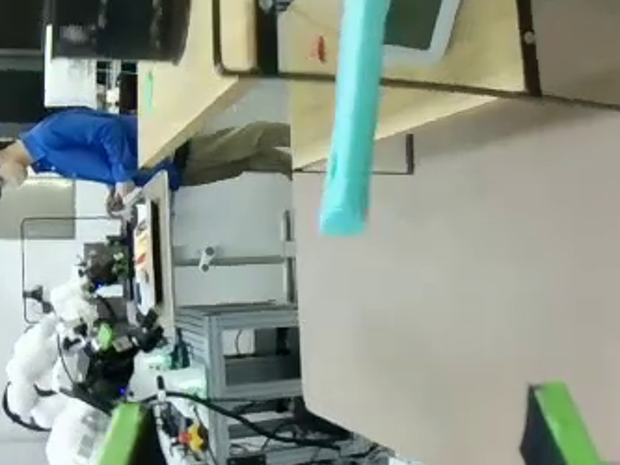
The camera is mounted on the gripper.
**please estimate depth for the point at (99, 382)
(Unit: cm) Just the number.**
100.2

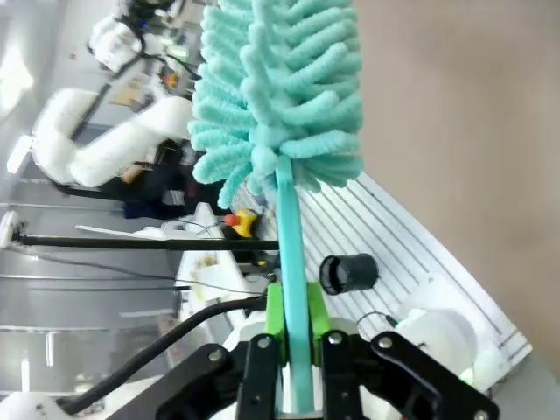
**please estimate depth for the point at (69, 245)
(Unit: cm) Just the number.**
47.8

